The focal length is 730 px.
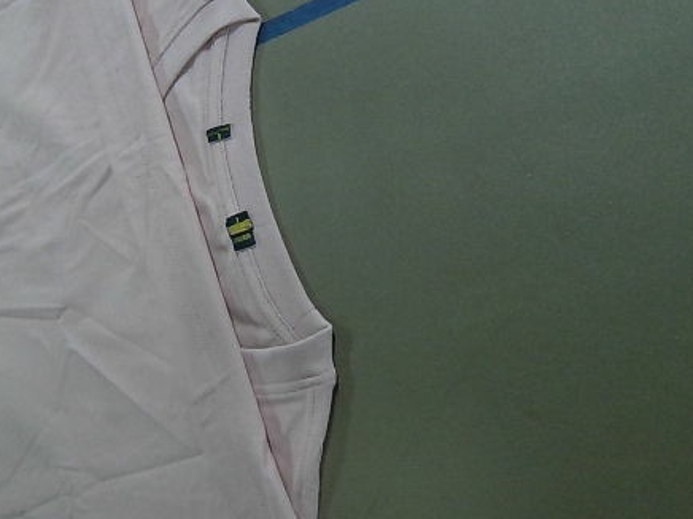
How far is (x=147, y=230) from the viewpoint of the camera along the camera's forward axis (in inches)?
14.16

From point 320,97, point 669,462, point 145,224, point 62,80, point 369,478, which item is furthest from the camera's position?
point 62,80

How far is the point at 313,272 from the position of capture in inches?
12.95

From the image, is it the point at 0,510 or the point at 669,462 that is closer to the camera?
the point at 669,462

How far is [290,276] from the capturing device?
33.2cm

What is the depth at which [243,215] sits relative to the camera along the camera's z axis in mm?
342

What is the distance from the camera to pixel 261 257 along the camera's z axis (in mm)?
337

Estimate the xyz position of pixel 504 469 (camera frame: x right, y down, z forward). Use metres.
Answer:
(0.061, 0.082, 0.291)

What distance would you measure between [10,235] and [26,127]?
6.0cm

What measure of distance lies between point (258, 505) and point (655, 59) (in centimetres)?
24.7

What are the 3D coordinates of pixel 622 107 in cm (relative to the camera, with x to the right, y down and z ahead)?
(10.7, -5.9, 28.8)

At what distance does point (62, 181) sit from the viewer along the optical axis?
0.385 m

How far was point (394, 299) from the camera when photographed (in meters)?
0.314

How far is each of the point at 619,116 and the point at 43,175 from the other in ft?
0.944

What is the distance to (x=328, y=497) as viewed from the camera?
1.037 ft

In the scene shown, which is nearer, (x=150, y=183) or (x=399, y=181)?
(x=399, y=181)

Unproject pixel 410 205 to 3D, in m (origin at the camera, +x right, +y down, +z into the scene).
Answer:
(0.028, -0.023, 0.316)

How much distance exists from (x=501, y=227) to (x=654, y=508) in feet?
0.384

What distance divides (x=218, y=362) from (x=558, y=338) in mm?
150

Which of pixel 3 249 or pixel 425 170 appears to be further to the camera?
pixel 3 249

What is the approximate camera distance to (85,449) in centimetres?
36.2

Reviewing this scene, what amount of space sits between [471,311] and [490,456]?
2.25 inches

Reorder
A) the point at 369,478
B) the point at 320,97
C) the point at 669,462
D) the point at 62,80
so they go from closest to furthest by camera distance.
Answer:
the point at 669,462 → the point at 369,478 → the point at 320,97 → the point at 62,80
